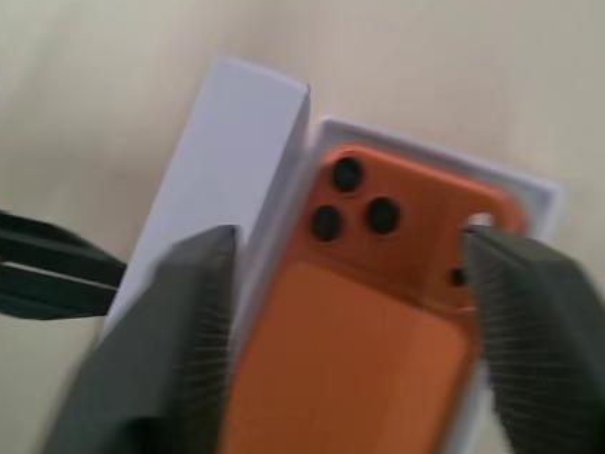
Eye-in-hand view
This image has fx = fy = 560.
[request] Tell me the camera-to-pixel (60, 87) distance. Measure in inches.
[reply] 11.5 in
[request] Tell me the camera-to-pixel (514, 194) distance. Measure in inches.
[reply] 7.6 in
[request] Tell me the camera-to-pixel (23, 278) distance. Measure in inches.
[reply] 7.3 in
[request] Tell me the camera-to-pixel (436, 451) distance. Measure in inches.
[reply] 7.2 in
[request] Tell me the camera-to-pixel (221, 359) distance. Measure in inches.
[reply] 3.2 in
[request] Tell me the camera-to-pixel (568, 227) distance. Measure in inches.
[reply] 7.6 in
